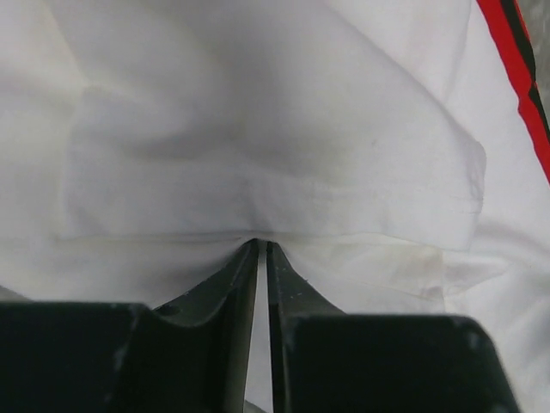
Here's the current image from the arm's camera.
<question>Which of point 394,165 or point 249,175 is the shorter distance from the camera?</question>
<answer>Point 249,175 is nearer the lens.</answer>
<question>Not the pixel distance, the real one: how far is point 194,95 from point 16,125?</question>
<answer>They're about 6.0 cm apart.</answer>
<question>checking depth order, point 16,125 or point 351,208 nearer the camera?</question>
<answer>The closer one is point 16,125.</answer>
<question>i need the depth for point 467,13</question>
<answer>I'd estimate 16.0 cm.</answer>
<question>Tell me the distance from the viewpoint to point 194,95.</question>
<answer>I'd say 12.9 cm.</answer>
<question>Let me know the depth of point 294,112.</question>
<answer>Roughly 14.5 cm from the viewpoint.</answer>
